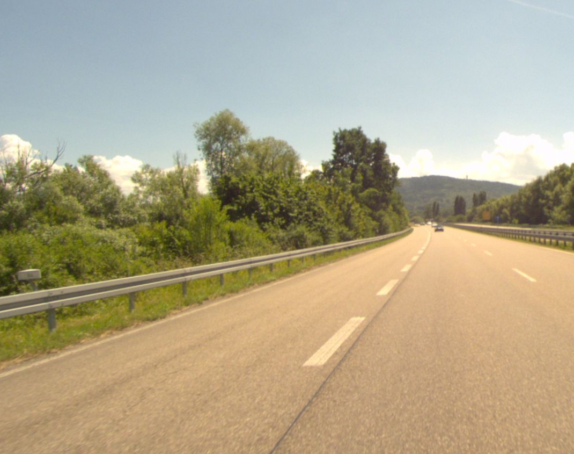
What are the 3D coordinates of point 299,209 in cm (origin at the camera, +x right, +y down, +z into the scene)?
(110, -113, 3253)

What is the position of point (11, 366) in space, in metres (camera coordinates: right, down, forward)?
(-3.37, 1.82, 7.69)

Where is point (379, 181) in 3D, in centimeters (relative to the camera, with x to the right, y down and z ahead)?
(1173, -574, 6058)

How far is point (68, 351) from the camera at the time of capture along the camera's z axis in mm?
8220

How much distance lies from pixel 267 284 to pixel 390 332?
863cm

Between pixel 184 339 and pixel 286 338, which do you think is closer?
pixel 286 338

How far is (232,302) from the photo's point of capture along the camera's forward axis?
42.4 ft

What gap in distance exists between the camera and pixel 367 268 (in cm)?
2028

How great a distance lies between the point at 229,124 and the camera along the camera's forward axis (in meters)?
74.9

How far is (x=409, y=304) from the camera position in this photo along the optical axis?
33.8 feet

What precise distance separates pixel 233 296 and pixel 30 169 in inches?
1888

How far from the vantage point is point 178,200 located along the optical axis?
5648 cm

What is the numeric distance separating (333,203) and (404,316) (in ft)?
103

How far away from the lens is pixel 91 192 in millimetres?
53206

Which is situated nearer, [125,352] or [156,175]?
[125,352]

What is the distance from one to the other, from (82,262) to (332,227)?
19873mm

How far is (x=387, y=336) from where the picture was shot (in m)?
7.42

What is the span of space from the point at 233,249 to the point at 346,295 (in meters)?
11.7

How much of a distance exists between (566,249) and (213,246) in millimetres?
17280

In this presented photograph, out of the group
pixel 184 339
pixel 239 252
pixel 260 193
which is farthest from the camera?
pixel 260 193

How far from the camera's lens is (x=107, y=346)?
881 centimetres

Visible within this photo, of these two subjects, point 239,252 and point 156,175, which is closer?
point 239,252

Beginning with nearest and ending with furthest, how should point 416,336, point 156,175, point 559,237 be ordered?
point 416,336 < point 559,237 < point 156,175
